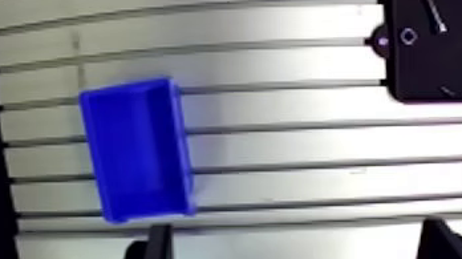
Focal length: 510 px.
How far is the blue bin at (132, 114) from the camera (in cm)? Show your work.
Actual span ≈ 10.6 cm
Edge pixels: (92, 160), (185, 144)
Span in pixels = √((185 − 92)² + (160 − 144)²) = 94 px
Depth = focal length × actual span ÷ span in pixels = 510 × 10.6 ÷ 94 = 57.5 cm
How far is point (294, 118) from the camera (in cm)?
60.6
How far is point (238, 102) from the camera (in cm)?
60.7
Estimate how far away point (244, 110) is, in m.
0.61
